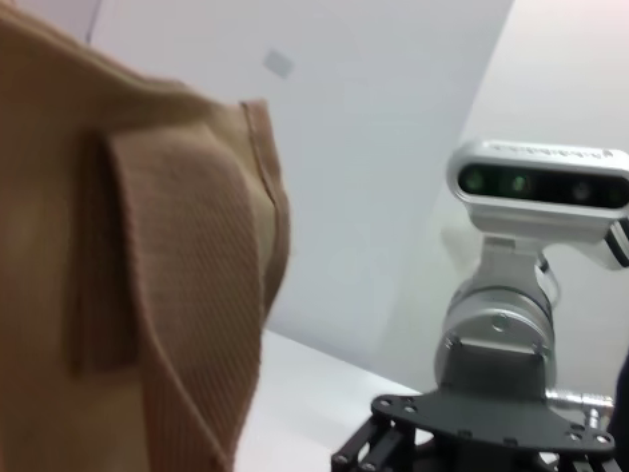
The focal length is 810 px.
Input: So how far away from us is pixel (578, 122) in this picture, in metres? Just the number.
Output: 1.534
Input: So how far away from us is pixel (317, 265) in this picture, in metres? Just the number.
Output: 0.891
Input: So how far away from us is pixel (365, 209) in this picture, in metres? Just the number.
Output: 0.884
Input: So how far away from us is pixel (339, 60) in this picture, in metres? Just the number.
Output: 0.851
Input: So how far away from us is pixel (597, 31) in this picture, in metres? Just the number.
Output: 1.500
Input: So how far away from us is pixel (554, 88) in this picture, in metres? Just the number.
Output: 1.517
